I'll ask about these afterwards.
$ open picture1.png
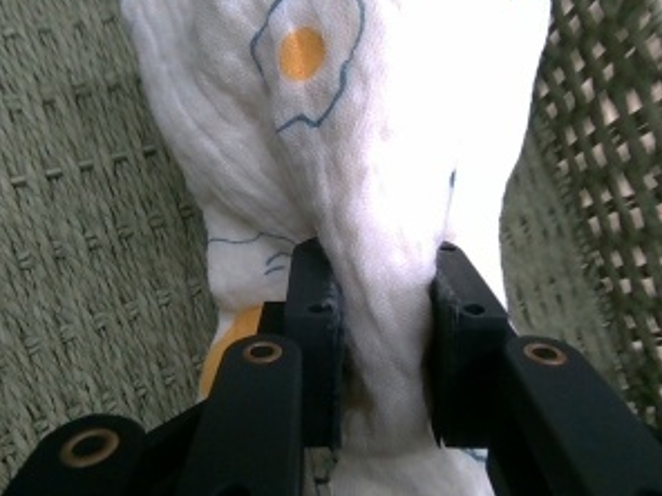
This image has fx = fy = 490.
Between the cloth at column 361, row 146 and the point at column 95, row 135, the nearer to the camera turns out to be the cloth at column 361, row 146.
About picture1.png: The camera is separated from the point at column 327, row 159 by 3.4 inches.
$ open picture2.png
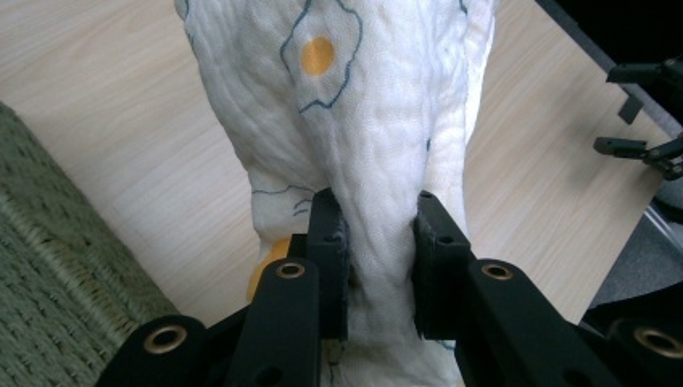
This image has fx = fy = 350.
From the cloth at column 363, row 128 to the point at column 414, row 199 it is 0.9 inches.
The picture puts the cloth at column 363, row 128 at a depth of 3.2 inches.
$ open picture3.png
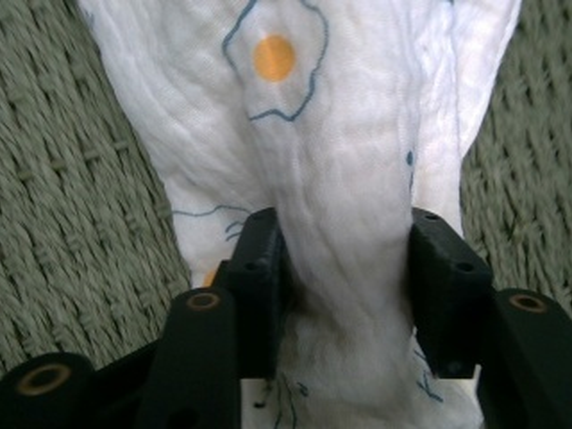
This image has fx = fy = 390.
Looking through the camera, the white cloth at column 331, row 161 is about 3.1 inches away.
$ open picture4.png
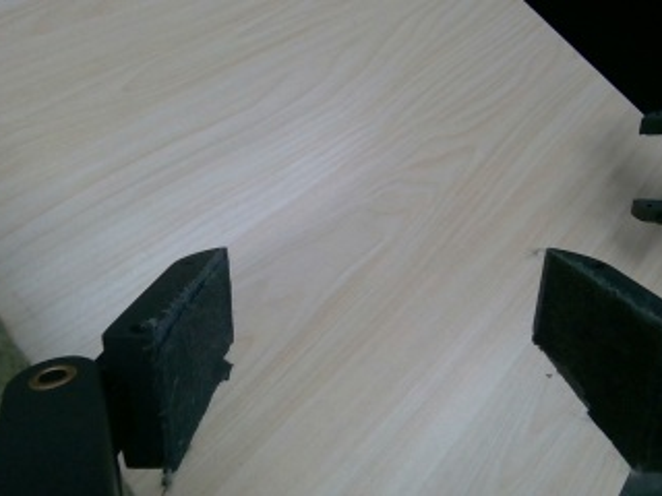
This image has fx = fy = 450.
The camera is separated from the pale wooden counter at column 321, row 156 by 12.9 inches.
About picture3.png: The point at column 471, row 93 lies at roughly 4.3 inches from the camera.
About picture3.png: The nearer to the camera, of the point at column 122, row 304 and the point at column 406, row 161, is the point at column 406, row 161.
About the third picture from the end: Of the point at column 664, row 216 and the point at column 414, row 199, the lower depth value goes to the point at column 414, row 199.
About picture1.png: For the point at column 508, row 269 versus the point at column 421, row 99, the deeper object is the point at column 508, row 269.
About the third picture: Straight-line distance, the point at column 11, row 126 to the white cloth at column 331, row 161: 4.3 inches.
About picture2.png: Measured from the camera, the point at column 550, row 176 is 15.1 inches away.
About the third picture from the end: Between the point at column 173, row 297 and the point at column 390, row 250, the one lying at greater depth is the point at column 173, row 297.
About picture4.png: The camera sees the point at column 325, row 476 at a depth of 9.7 inches.
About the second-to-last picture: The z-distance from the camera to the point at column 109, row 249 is 5.3 inches.
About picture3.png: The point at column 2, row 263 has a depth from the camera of 5.2 inches.
